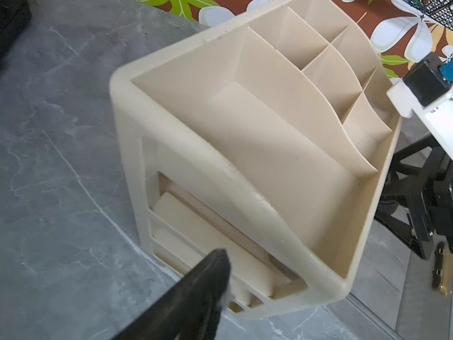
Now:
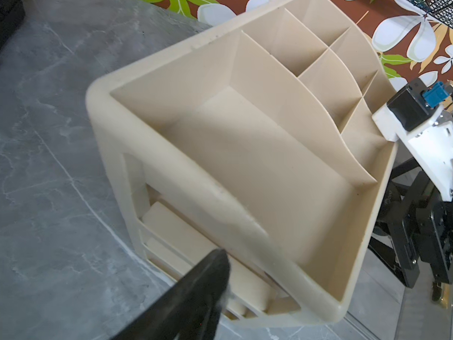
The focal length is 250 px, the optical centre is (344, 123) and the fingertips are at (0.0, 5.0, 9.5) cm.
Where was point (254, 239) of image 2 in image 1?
[264, 218]
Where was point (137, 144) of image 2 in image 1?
[156, 127]
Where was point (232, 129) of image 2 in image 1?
[238, 121]
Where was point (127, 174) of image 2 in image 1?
[143, 159]
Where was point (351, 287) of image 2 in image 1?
[354, 266]
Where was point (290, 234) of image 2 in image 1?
[296, 219]
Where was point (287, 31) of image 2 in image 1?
[290, 28]
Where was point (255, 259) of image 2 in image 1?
[263, 241]
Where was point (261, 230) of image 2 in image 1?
[270, 209]
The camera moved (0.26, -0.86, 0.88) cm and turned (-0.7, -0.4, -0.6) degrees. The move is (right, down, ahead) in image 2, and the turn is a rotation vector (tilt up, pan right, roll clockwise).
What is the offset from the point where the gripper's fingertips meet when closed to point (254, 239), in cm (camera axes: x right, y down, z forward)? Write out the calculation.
Match in image 1: (264, 218)
Lens distortion: small
With the camera's turn undone = (264, 218) rotated by (0.7, 0.4, 0.6) degrees = (265, 213)
Disparity in y = 213 - 239 = -26 px
Pixels from centre = 213 - 123 = 90 px
Depth = (focal length * move down - pixels from centre * move ahead) / disparity = (250 * (-0.86) - 90 * 0.88) / (-26) = (-215 - 79.2) / (-26) = -294.2 / (-26) = 11.3 cm
Right of the camera: about -4.1 cm
Down from the camera: about 4.9 cm
From the fingertips = (right, down, depth) - fingertips = (-4.1, 4.9, 11.3) - (0.0, 5.0, 9.5) = (-4.1, -0.1, 1.8) cm
Between the fingers? no
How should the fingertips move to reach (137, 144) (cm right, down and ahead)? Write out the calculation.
Match in image 1: (156, 127)
Lens distortion: small
With the camera's turn undone = (156, 127) rotated by (0.7, 0.4, 0.6) degrees = (159, 122)
Disparity in x = 159 - 137 = 22 px
Pixels from centre = 159 - 344 = -185 px
Depth = (focal length * move right - pixels from centre * move ahead) / disparity = (250 * 0.26 - (-185) * 0.88) / 22 = (65 - (-162.8)) / 22 = 227.8 / 22 = 10.4 cm
Right of the camera = (x - centre x) * depth / focal length = (137 - 344) * 10.4 / 250 = -8.6 cm
Down from the camera = (y - centre y) * depth / focal length = (144 - 123) * 10.4 / 250 = 0.9 cm
From the fingertips = (right, down, depth) - fingertips = (-8.6, 0.9, 10.4) - (0.0, 5.0, 9.5) = (-8.6, -4.1, 0.9) cm
Between the fingers? no
